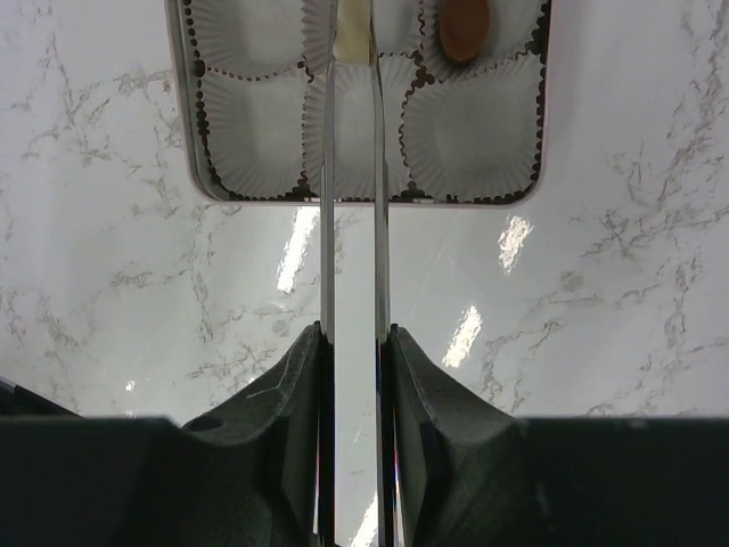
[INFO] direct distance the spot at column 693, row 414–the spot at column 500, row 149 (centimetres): 20.4
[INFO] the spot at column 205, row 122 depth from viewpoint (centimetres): 24.6
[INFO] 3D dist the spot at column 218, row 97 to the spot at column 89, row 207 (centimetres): 14.9
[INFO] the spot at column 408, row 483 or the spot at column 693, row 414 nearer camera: spot at column 408, row 483
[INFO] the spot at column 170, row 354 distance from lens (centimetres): 34.8
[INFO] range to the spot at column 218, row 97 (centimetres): 25.0
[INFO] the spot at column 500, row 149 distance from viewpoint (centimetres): 24.3
